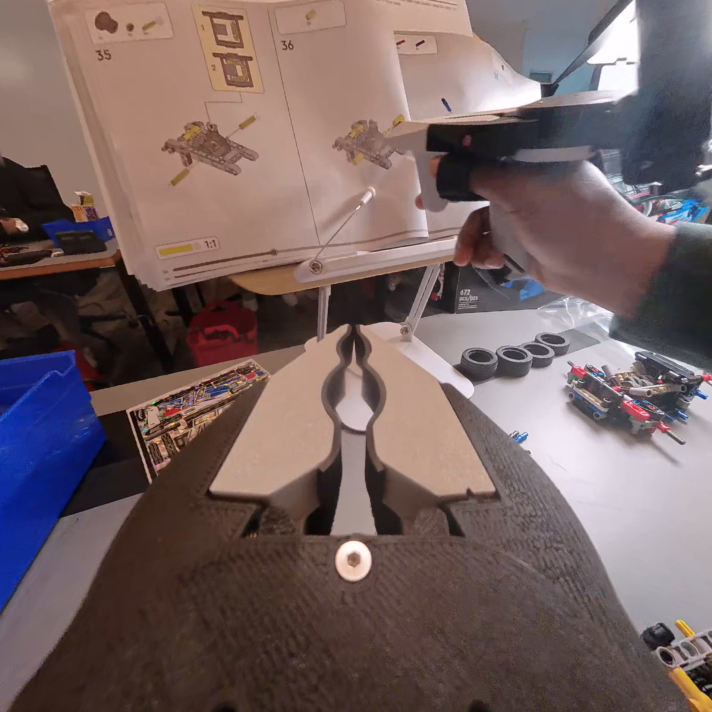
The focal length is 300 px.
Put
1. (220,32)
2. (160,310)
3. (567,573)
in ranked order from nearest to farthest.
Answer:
(567,573), (220,32), (160,310)

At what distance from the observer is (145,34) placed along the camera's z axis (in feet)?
0.705

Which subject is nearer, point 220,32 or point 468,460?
point 468,460

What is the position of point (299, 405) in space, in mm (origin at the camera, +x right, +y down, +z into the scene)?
(-17, 14, 87)

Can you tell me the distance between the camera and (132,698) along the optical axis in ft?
0.122

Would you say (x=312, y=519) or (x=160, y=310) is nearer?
(x=312, y=519)

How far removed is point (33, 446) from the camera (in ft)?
0.741

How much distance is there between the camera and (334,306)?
188.1 centimetres

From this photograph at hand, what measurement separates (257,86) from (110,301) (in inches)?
124.07

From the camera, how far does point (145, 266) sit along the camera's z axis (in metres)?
0.235

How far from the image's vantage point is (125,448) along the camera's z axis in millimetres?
310

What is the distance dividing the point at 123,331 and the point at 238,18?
2.525m

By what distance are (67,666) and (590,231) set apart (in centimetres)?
24.3

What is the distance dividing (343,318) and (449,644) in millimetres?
1700

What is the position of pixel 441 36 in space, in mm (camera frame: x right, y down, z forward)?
(83, -311, 292)

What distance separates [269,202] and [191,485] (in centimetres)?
24.1

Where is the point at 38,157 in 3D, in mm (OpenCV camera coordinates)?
(-3104, -1936, 2925)

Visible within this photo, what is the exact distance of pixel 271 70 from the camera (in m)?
0.240

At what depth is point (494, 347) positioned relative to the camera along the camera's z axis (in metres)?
0.443

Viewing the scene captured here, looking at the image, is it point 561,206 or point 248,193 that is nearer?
point 561,206

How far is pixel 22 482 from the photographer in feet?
0.703

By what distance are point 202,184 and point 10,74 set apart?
4.517 meters

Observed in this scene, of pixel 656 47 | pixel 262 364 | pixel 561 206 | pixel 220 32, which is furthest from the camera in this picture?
pixel 262 364
